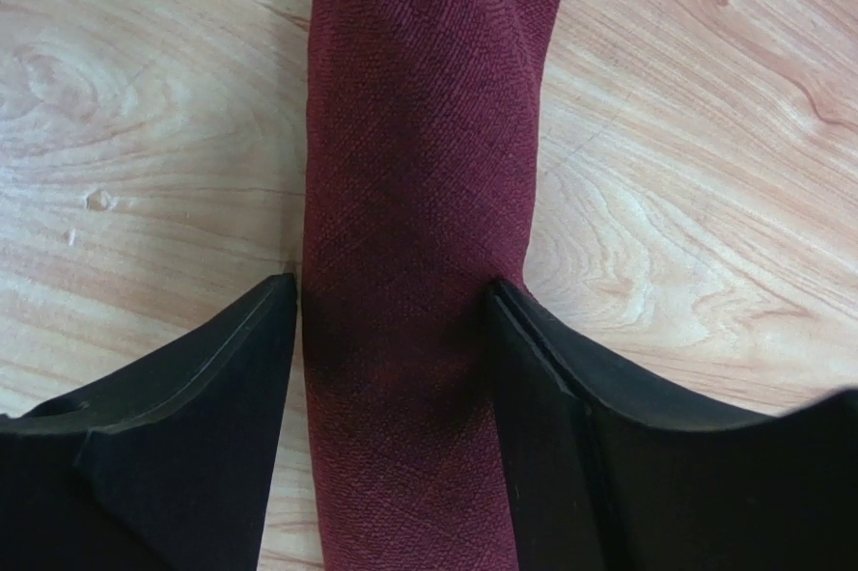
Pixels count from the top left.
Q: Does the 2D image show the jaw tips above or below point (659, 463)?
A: above
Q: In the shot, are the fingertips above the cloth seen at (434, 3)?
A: no
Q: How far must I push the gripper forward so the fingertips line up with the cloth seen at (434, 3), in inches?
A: 1.4 inches
